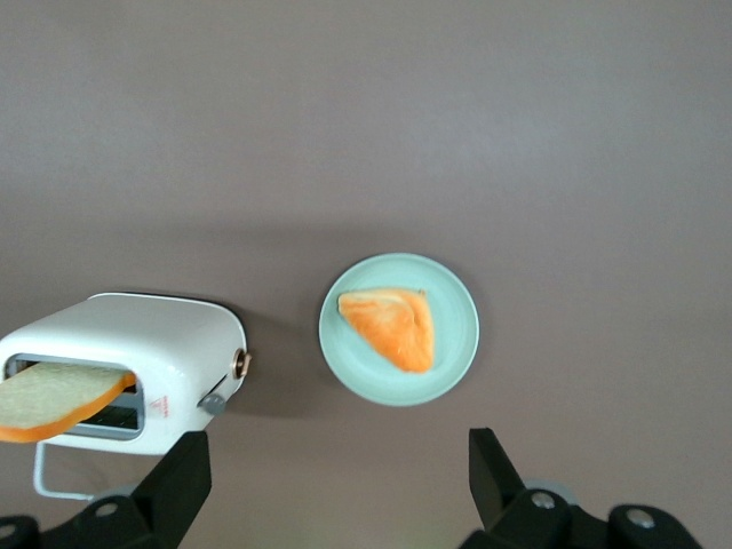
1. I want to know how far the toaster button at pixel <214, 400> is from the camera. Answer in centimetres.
~45.4 centimetres
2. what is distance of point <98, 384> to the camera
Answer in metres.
~0.435 metres
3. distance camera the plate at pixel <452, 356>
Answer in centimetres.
~56.5 centimetres
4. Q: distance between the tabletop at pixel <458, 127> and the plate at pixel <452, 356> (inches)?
~11.1 inches
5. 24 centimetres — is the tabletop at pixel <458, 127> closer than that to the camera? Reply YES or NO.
NO
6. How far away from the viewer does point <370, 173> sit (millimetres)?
~538 millimetres
